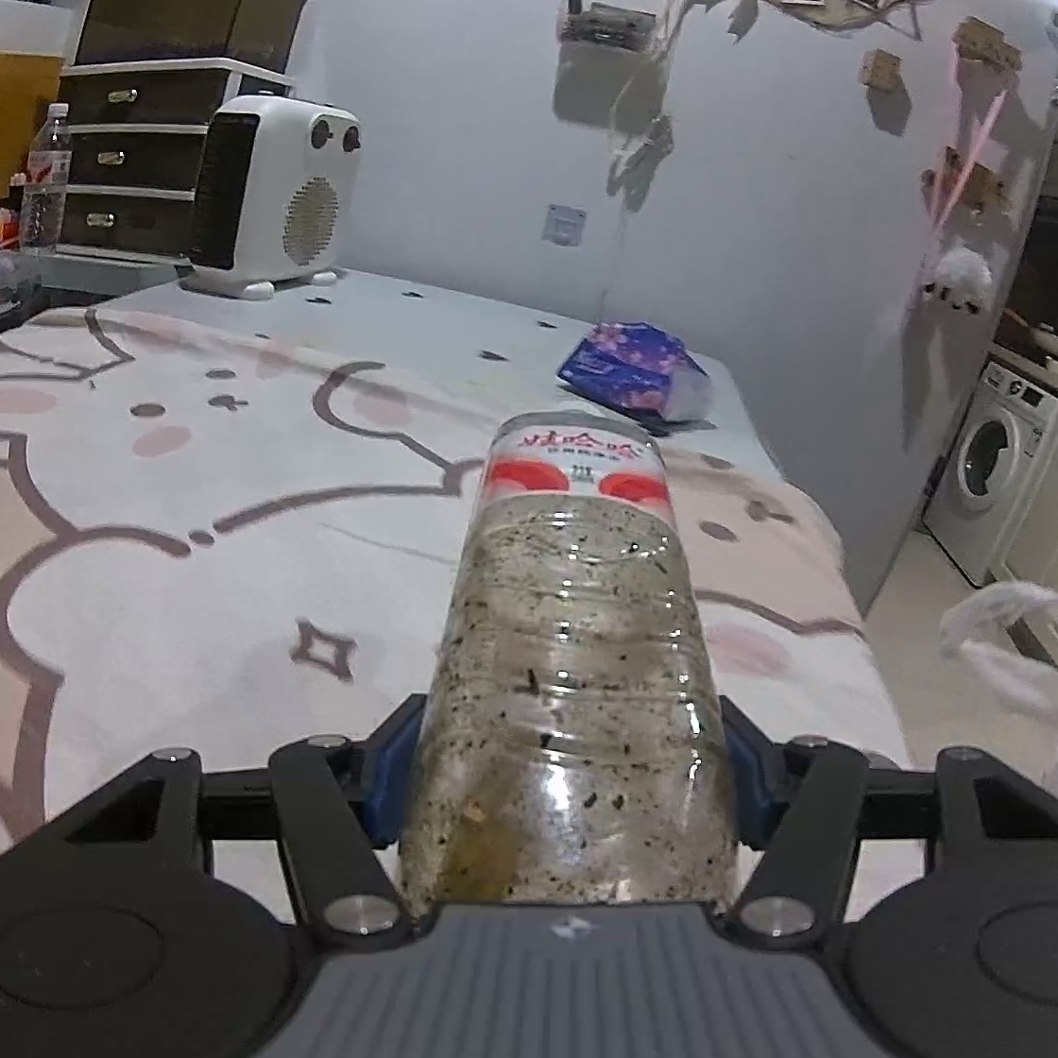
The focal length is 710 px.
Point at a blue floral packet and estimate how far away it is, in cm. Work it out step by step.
Pixel: (633, 363)
Edge pixels: (578, 345), (710, 402)
Apparent size = sqrt((710 - 578)^2 + (402 - 345)^2) = 144 px
Actual size: about 13.3 cm
Depth = focal length * actual size / apparent size = 710 * 13.3 / 144 = 65.6 cm
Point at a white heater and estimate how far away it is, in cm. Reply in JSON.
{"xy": [279, 212], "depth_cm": 68.7}
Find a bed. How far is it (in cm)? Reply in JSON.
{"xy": [146, 519], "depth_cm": 29.8}
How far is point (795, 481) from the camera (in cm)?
108.7
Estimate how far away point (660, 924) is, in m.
0.06
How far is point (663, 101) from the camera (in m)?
0.85
